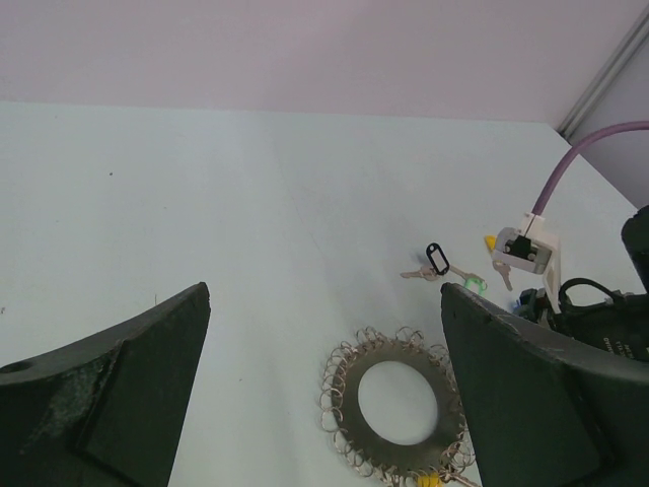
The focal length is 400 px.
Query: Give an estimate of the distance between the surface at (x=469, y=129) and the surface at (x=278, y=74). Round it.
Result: 41cm.
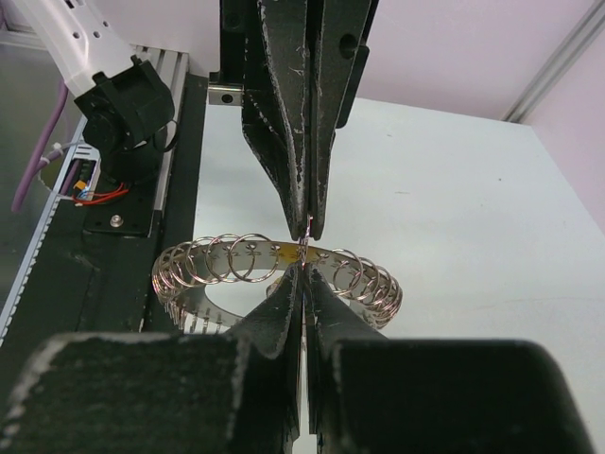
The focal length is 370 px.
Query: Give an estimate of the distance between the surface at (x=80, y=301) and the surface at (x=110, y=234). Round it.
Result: 9cm.
